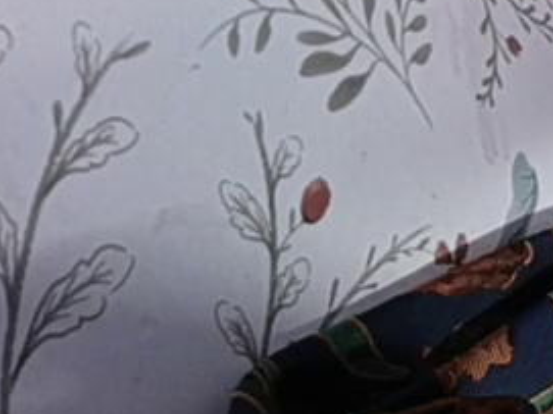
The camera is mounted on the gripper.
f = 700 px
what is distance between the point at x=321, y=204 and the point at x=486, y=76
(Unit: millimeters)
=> 59 mm
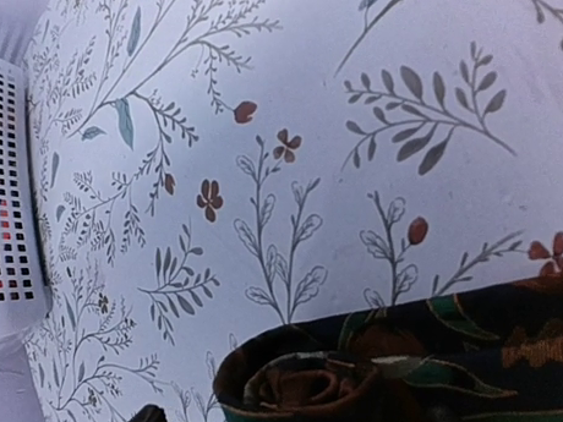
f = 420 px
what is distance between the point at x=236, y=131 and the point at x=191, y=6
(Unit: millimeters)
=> 77 mm
